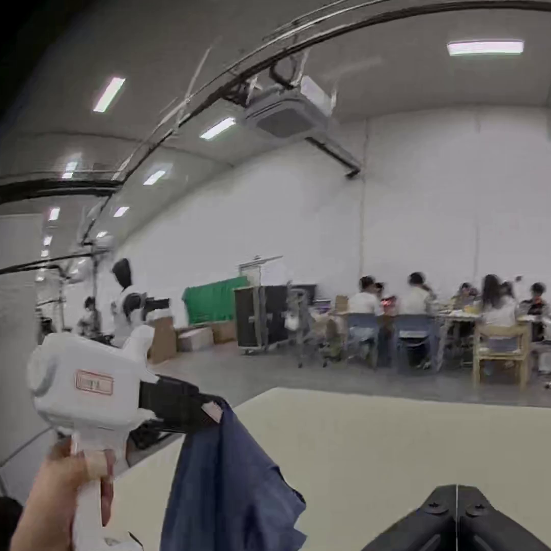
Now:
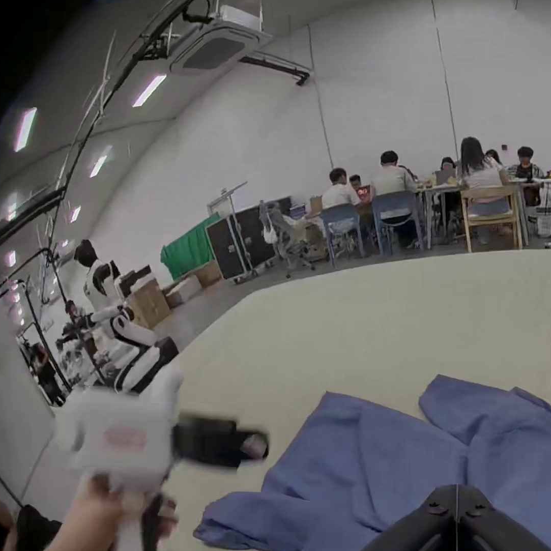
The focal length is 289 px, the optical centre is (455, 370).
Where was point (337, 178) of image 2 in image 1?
[366, 286]
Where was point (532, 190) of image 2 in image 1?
[539, 325]
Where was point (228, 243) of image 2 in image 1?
[250, 313]
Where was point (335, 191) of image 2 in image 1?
[361, 299]
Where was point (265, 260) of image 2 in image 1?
[279, 340]
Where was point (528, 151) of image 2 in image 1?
[541, 288]
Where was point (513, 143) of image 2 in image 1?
[527, 275]
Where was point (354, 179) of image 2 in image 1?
[380, 286]
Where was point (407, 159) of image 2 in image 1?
[430, 278]
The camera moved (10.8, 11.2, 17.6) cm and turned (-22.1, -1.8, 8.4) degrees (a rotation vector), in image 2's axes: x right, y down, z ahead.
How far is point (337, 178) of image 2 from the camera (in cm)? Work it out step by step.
In image 1: (366, 286)
Lens distortion: too large to triangulate
Depth by eye ≈ 279.3 cm
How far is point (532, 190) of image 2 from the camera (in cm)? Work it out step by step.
In image 1: (539, 325)
Lens distortion: too large to triangulate
Depth by eye ≈ 345.5 cm
